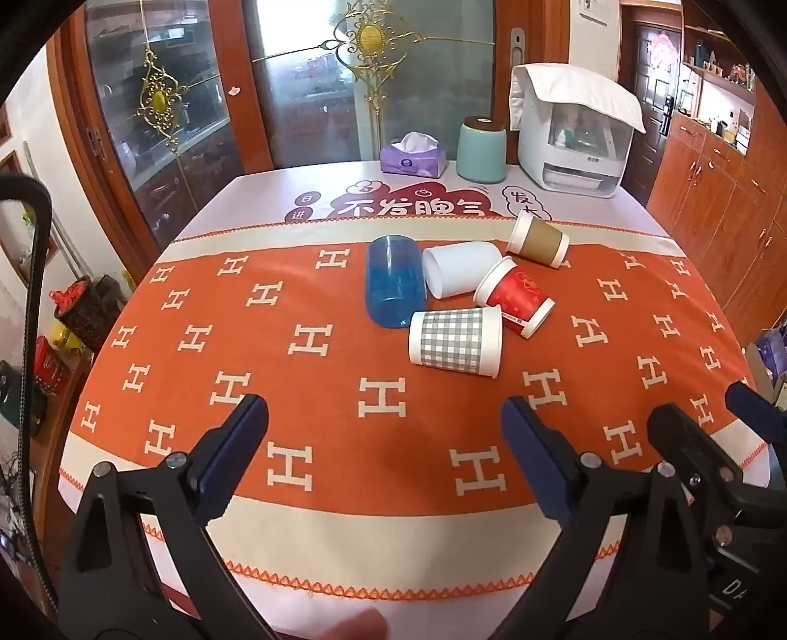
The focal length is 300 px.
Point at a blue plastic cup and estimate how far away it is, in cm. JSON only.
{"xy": [394, 280], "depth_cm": 33.4}
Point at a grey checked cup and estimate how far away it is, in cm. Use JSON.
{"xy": [455, 338], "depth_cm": 27.5}
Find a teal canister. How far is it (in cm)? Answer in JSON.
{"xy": [482, 146], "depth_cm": 55.2}
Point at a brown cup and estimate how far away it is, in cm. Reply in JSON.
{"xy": [539, 239], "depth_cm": 38.7}
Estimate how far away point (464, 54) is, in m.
0.53
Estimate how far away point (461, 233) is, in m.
0.48
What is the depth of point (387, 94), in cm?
63.9
